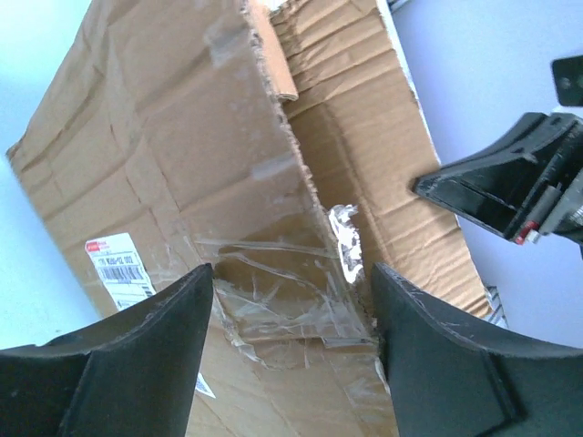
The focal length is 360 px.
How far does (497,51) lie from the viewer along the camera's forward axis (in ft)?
2.460

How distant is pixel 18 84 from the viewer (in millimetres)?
305

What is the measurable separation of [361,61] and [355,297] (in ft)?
0.707

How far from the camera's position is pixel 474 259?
91.1 centimetres

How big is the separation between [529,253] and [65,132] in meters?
0.929

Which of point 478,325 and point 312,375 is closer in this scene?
point 478,325

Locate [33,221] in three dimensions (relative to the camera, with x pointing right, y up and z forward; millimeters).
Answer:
(-206, 2, 284)

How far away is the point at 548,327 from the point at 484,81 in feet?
1.947

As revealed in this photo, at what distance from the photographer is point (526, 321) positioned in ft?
2.864

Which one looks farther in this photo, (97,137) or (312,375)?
(97,137)

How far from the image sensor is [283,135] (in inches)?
4.22

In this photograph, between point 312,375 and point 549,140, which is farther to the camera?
point 549,140

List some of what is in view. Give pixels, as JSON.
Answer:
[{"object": "white label", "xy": [118, 269]}]

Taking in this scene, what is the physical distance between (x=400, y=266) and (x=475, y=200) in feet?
0.259

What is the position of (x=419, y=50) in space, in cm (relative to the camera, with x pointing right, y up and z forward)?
(30.4, 41.7, 85.2)

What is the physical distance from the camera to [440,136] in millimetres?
879

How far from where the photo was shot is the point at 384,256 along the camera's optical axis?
301 mm

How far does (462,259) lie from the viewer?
0.312m
